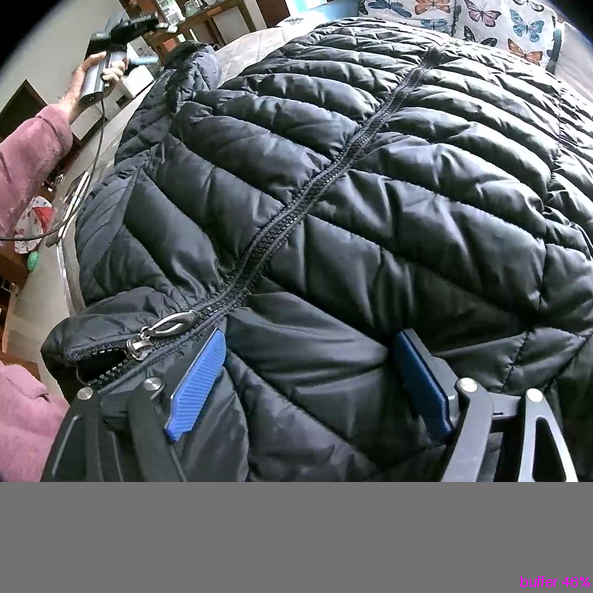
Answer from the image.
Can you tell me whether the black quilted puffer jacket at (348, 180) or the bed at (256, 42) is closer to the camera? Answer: black quilted puffer jacket
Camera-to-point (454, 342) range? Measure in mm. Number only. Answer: 92
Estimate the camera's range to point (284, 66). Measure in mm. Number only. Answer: 211
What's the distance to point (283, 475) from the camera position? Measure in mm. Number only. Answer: 73
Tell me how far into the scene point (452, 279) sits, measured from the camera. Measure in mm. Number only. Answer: 97
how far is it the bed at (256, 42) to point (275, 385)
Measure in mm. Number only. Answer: 567
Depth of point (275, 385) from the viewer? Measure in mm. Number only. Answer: 102
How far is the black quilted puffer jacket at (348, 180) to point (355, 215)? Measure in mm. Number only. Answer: 23
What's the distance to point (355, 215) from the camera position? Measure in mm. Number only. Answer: 125
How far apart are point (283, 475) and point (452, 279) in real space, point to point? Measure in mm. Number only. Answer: 113
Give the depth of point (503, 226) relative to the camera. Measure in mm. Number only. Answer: 92
